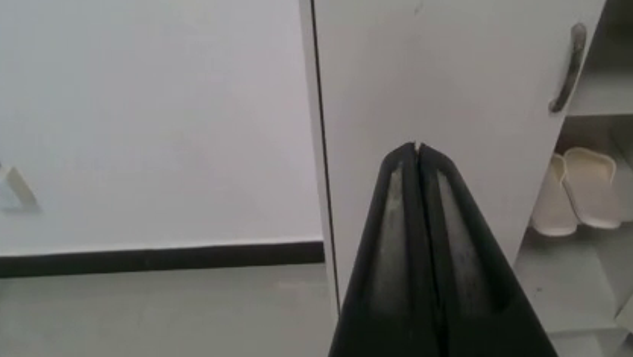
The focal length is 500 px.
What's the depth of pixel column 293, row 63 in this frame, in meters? 0.694 m
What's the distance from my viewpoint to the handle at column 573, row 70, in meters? 0.396 m
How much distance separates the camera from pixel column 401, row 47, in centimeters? 38.4 cm
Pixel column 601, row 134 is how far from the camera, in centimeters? 77.0 cm
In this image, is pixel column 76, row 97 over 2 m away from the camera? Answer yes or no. no
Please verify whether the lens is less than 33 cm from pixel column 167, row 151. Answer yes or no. no
